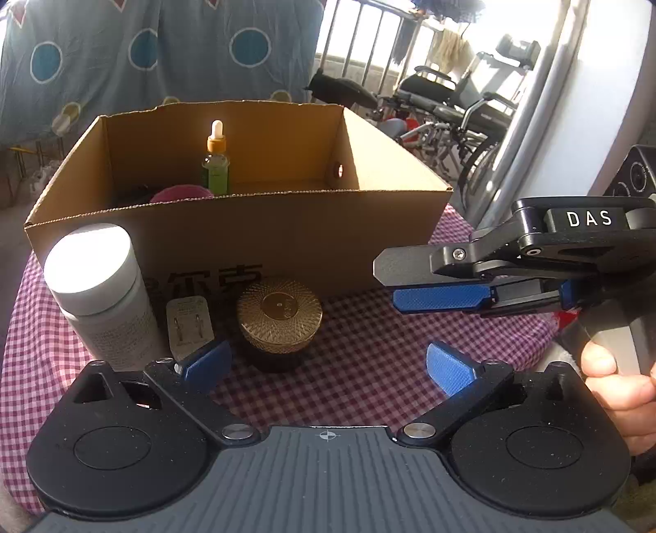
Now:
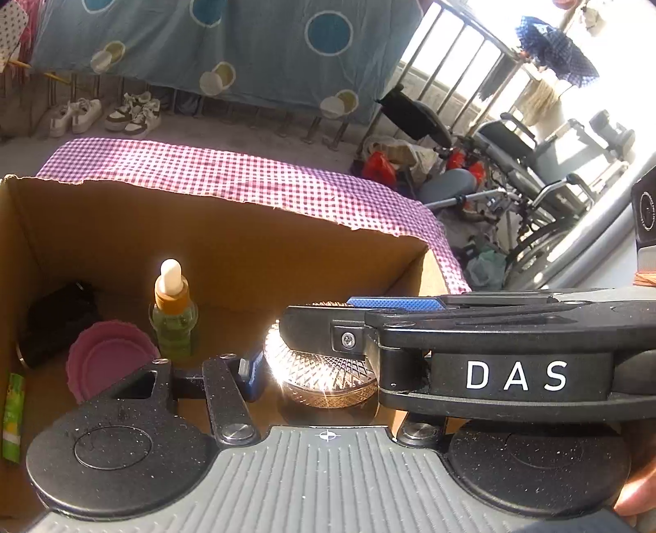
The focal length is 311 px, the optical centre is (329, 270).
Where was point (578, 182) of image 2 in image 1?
[496, 97]
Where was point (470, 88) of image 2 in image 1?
[383, 57]
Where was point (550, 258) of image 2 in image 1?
[494, 168]
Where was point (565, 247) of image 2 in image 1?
[502, 153]
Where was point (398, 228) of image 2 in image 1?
hidden
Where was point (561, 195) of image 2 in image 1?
[486, 114]
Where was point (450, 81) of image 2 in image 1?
[364, 57]
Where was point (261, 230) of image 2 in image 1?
[254, 117]
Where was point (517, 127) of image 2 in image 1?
[437, 76]
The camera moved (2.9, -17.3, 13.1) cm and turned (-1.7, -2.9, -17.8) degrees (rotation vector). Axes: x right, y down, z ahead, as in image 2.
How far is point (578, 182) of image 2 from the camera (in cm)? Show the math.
In image 1: (496, 97)
Lens distortion: too large to triangulate
Depth ≈ 80.4 cm
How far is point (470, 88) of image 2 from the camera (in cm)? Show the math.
In image 1: (383, 57)
Lens distortion: too large to triangulate
Depth ≈ 128.2 cm
